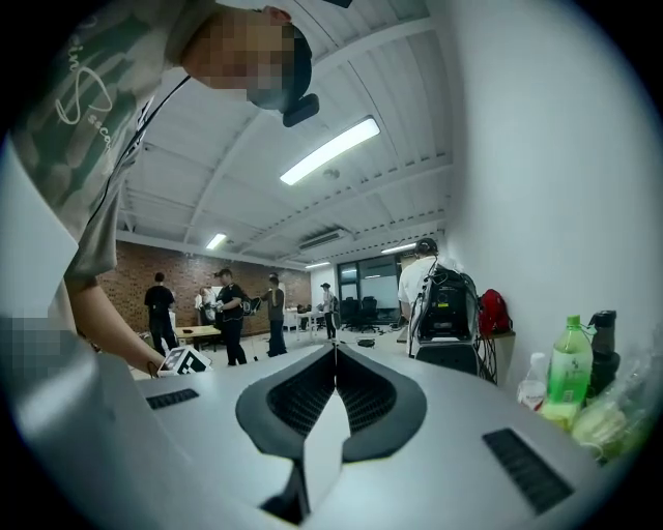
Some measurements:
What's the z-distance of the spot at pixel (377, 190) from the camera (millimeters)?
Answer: 2264 millimeters.
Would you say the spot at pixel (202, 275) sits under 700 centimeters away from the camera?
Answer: Yes.
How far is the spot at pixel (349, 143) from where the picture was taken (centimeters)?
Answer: 119.8 centimeters.
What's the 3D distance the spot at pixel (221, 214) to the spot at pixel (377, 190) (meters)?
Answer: 2.941 meters.
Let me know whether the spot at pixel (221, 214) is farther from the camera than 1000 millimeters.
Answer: Yes.
